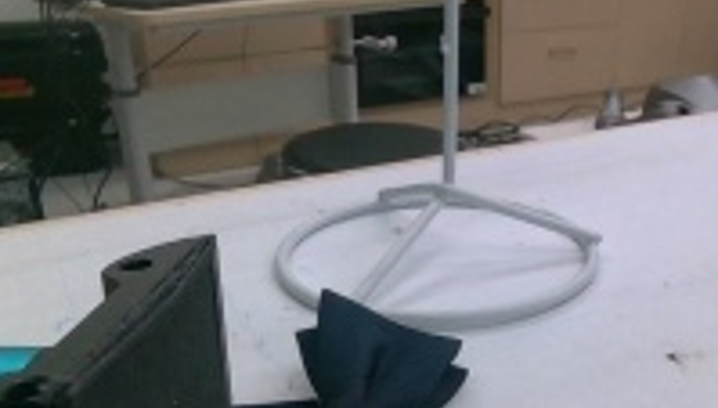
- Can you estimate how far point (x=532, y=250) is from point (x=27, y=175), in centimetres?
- Roughly 145.8 centimetres.
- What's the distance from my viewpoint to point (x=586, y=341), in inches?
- Roughly 10.3 inches.
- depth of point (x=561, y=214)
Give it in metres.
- Roughly 0.384 metres.
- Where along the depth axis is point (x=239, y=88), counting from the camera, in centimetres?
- Roughly 198.0 centimetres.
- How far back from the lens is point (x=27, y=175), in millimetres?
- Roughly 1609 millimetres.
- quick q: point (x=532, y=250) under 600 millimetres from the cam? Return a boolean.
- True
